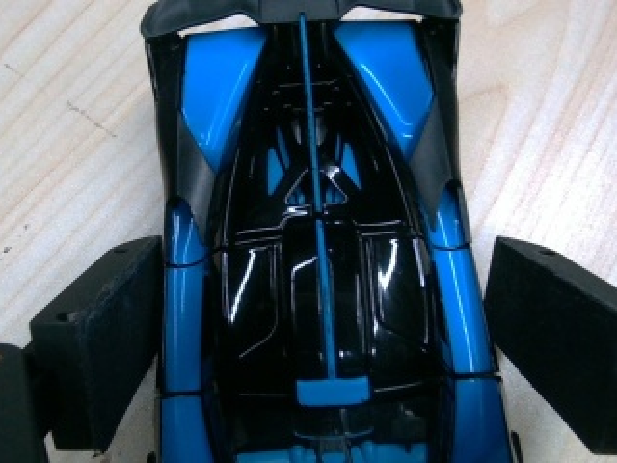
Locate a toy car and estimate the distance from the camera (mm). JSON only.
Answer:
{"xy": [315, 240], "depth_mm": 72}

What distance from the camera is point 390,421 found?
0.07m

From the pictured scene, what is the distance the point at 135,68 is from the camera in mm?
124

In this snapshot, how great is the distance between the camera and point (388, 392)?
0.07 metres

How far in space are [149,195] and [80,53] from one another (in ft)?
0.18

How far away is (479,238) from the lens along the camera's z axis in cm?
11.1

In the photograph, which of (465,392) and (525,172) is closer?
(465,392)

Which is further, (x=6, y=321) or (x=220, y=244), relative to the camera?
(x=6, y=321)

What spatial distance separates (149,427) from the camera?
0.303 ft

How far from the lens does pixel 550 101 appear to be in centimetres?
12.4

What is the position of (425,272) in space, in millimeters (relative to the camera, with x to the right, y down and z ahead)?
(20, 7, 74)

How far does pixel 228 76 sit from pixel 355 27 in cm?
2.6

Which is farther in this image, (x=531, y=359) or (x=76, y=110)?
(x=76, y=110)

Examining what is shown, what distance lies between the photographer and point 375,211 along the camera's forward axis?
3.01 inches

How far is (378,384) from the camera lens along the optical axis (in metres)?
0.07

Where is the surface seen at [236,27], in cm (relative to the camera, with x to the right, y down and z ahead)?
(-1.4, -4.0, 8.2)
